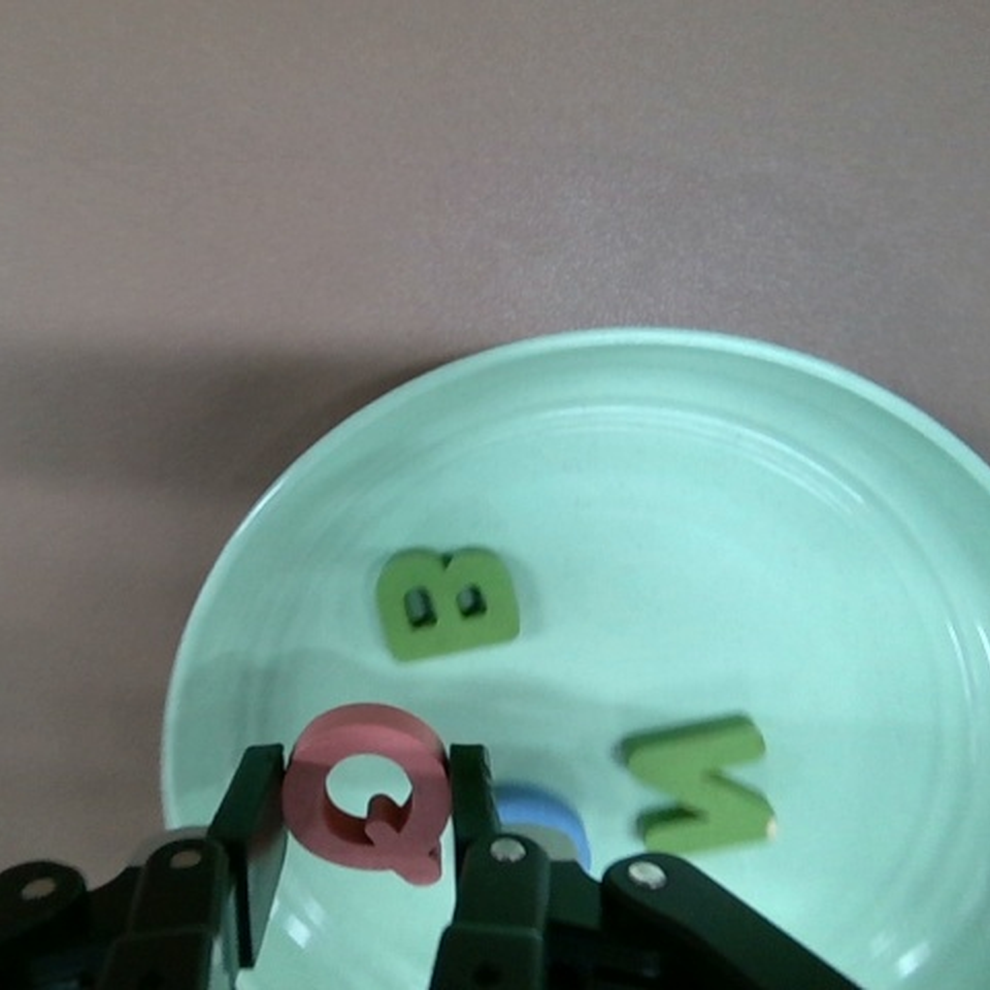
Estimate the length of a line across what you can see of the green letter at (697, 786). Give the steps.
Real span ≈ 3.0 cm
Edges: (685, 722), (710, 849)
Span in the image = √((710 - 685)² + (849 - 722)²) = 129 px
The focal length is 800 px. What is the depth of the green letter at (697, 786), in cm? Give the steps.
Depth = focal length × real span / span in the image = 800 × 3.0 / 129 = 18.6 cm
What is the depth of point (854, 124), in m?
0.167
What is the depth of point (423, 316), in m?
0.180
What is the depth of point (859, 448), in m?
0.166
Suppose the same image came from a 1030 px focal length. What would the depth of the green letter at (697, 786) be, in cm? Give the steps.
Depth = focal length × real span / span in the image = 1030 × 3.0 / 129 = 24.0 cm
